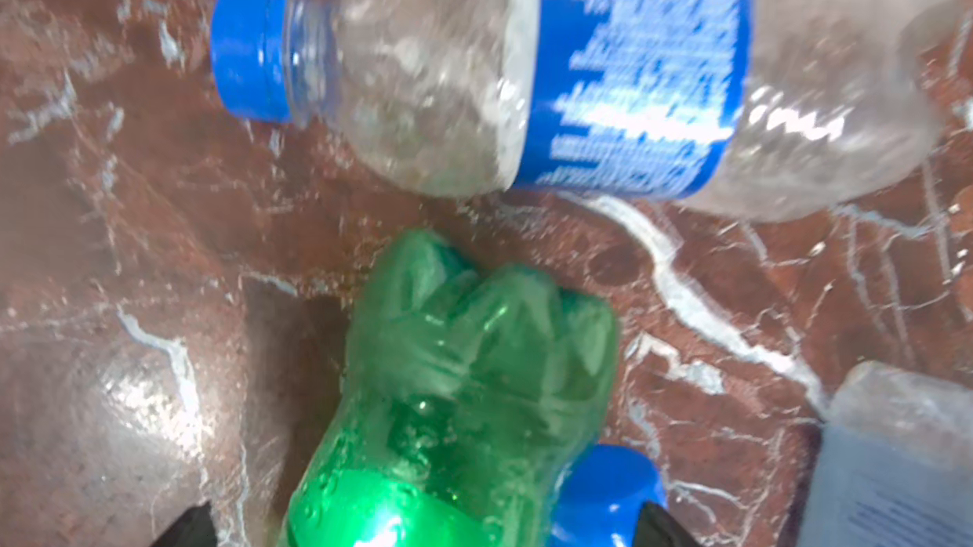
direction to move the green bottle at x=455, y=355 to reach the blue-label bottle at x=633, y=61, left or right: right
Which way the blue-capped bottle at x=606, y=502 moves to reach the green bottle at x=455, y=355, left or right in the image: left.
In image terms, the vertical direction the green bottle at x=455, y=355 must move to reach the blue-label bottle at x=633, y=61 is up.
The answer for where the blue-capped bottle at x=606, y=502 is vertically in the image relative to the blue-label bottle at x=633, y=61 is down.
